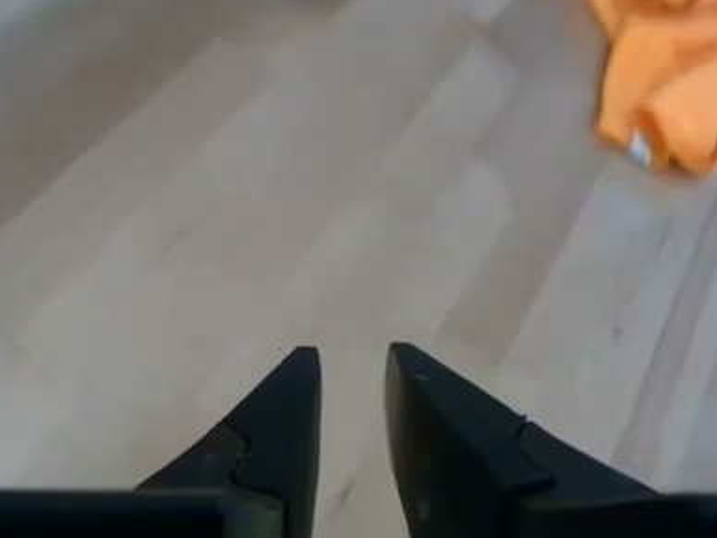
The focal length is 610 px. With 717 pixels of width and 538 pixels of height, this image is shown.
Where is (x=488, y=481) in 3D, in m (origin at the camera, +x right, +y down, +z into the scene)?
(0.013, 0.022, 0.064)

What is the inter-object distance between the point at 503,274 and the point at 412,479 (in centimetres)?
35.8

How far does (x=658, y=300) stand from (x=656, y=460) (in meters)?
0.117

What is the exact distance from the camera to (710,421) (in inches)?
17.71

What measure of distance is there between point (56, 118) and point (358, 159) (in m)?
0.194

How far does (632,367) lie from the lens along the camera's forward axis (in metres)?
0.439

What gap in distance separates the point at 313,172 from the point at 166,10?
15.0 centimetres

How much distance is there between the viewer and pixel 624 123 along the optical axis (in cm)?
51.0

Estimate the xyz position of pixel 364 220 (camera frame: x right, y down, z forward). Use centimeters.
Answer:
(0.2, -3.2, 39.7)

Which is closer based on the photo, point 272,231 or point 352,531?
point 352,531

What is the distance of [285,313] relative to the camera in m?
0.355

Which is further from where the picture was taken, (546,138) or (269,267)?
(546,138)

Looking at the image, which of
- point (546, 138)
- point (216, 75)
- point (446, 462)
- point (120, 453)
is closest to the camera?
point (446, 462)

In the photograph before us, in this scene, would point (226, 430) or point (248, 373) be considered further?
point (248, 373)

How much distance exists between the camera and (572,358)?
423 mm

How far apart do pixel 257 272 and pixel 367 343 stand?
0.079 metres

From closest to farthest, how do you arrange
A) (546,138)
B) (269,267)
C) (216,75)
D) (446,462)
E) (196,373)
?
(446,462)
(196,373)
(269,267)
(216,75)
(546,138)

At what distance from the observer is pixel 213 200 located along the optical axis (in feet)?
1.189

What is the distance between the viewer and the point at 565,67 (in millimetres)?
524

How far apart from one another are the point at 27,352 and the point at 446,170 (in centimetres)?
29.6

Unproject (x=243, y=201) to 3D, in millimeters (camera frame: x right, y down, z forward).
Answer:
(-72, -42, 369)

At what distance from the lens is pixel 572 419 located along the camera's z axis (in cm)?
40.6

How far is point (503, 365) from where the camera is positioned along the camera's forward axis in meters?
0.400
